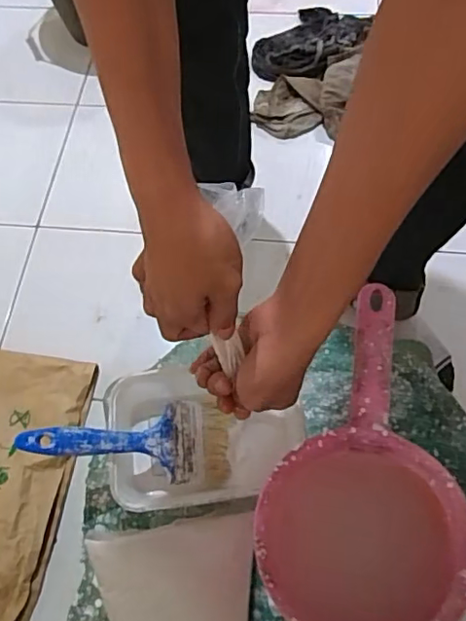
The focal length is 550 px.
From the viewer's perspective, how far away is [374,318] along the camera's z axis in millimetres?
433

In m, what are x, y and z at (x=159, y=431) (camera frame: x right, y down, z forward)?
(-0.066, 0.107, 0.490)

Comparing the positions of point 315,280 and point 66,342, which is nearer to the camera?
point 315,280

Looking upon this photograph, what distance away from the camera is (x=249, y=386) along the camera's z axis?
40.7cm

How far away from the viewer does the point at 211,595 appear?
424 millimetres

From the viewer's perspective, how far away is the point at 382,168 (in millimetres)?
305

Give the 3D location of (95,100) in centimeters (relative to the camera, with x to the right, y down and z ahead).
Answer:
(-26.9, -41.1, 107.2)

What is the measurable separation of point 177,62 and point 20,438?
305mm

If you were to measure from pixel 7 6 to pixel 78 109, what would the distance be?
1.300ft

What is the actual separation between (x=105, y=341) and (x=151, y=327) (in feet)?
0.24

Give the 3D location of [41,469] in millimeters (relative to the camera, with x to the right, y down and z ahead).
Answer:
(-262, 217, 754)

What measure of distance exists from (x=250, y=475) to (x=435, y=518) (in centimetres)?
15.7

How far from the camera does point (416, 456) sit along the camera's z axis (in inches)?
15.39

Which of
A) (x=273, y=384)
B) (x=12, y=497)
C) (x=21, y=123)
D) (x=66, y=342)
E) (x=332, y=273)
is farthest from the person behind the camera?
(x=21, y=123)

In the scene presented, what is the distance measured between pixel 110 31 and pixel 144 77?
0.03 meters

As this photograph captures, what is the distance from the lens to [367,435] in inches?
15.84

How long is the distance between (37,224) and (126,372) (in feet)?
1.07

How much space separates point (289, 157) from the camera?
1043 mm

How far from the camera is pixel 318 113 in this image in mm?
1029

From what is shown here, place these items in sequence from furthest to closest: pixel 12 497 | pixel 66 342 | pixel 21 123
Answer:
pixel 21 123 > pixel 66 342 > pixel 12 497

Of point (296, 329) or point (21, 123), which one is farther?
point (21, 123)

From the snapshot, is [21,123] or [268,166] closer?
[268,166]

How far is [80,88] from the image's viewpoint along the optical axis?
1.10m
